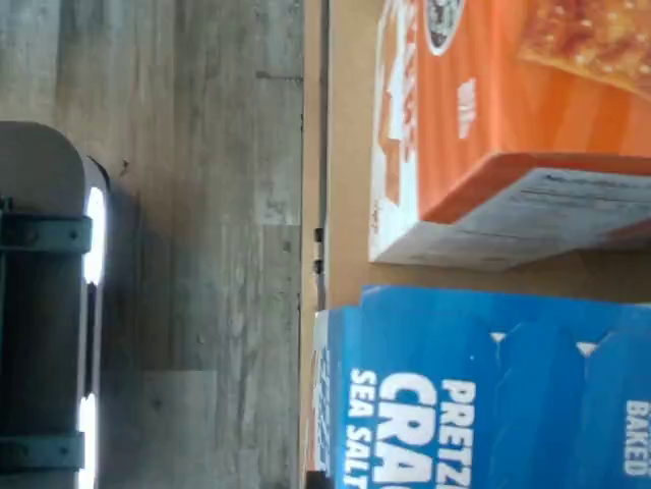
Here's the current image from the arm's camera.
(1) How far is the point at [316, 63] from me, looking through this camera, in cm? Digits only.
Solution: 103.7
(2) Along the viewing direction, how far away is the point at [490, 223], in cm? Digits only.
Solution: 20.3
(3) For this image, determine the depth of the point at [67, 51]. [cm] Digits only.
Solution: 106.5
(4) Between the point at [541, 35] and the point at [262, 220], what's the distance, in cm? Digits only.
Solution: 94.2
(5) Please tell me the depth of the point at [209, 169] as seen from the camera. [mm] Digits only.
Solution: 1061
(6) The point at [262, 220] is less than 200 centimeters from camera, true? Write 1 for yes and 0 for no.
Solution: 1
